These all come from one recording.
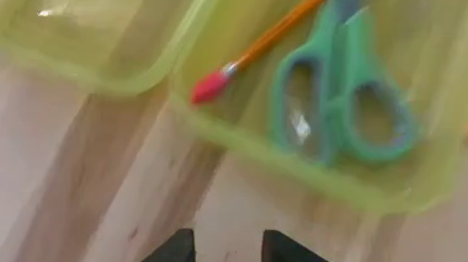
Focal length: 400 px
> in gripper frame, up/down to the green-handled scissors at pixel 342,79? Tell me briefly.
Moving 3.3 cm up aligns it.
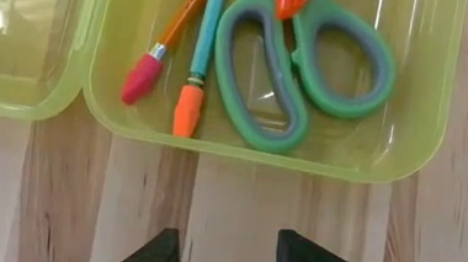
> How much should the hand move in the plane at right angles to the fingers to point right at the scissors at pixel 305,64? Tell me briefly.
Approximately 3.6 cm right and 4.4 cm up.
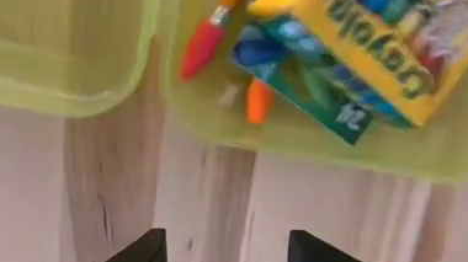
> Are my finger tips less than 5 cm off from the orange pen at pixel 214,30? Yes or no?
no
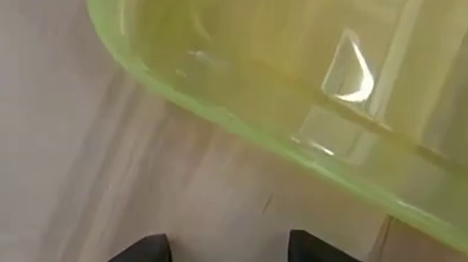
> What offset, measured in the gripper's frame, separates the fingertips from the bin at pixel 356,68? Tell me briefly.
You'd move 3.2 cm right, 4.7 cm up and 1.4 cm forward.
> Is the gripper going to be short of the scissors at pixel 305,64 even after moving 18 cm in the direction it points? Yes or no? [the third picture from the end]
no
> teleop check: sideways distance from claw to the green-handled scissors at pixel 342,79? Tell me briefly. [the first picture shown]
Around 6.7 cm right.
